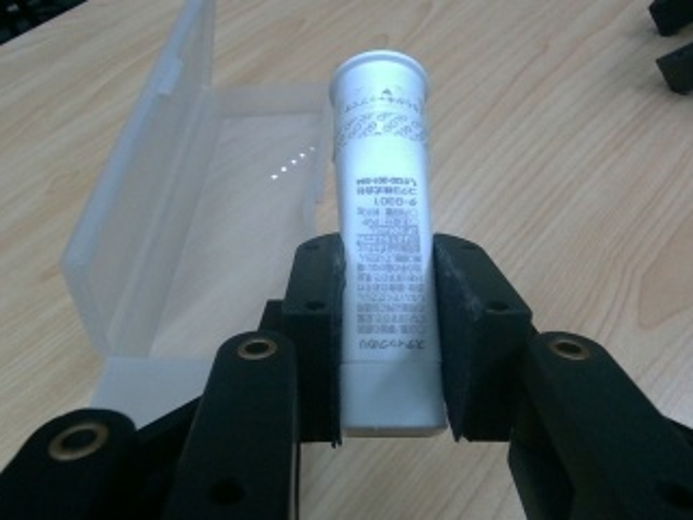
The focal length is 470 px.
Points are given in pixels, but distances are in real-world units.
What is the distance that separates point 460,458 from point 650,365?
8.2cm

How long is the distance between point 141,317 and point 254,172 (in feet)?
0.322

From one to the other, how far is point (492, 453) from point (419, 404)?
97 mm

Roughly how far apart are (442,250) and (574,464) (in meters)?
0.049

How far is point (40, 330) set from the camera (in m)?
0.216

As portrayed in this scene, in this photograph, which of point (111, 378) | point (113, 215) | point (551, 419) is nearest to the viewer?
point (551, 419)

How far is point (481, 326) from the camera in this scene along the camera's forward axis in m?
0.074

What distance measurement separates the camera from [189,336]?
0.675 ft

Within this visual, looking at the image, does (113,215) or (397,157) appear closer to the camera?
(397,157)

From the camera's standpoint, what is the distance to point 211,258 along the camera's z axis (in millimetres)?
228

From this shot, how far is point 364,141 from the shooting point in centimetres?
11.1

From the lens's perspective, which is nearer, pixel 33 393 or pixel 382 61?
pixel 382 61

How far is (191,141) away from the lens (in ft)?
0.850

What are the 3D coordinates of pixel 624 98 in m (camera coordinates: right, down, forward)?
(0.156, -0.090, 0.262)

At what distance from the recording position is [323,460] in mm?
172

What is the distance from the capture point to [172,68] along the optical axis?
0.173 m

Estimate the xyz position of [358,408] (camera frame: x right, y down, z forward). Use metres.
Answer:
(0.002, 0.028, 0.088)

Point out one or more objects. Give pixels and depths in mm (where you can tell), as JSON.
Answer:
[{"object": "open translucent plastic case", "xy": [165, 204]}, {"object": "white printed plastic tube", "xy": [382, 217], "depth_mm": 101}]
